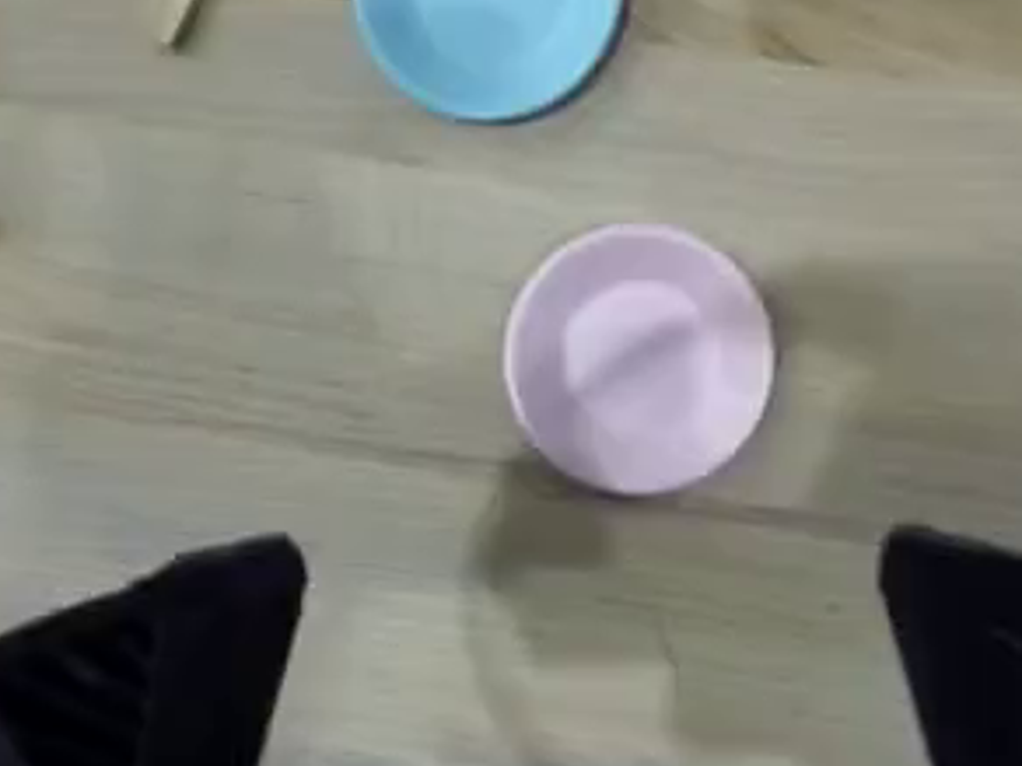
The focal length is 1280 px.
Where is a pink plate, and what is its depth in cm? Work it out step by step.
Position in the image: (642, 348)
Edge pixels: (544, 264), (734, 454)
Apparent size = sqrt((734 - 544)^2 + (454 - 264)^2) = 269 px
True size: about 7.9 cm
Distance from the camera = focal length * true size / apparent size = 1280 * 7.9 / 269 = 37.6 cm
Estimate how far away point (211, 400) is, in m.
0.397
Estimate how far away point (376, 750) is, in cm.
40.2
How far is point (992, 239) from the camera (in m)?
0.373
